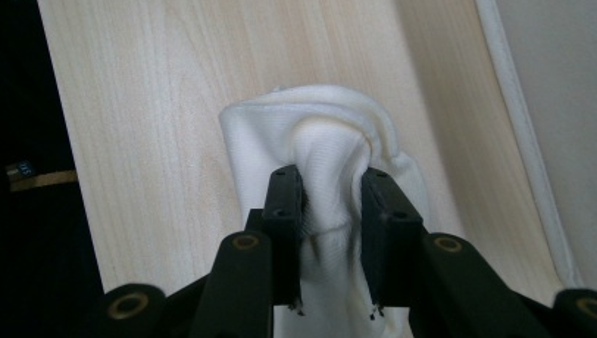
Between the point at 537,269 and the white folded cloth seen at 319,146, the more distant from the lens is the point at 537,269.
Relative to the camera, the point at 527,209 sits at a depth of 0.16 metres.
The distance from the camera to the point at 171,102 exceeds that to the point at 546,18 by 0.04 metres.
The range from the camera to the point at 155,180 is 0.17 metres.
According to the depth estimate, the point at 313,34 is 0.17 metres from the camera.
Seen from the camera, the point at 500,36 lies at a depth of 0.16 metres.
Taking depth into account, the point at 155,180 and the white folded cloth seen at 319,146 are 0.11 metres apart.
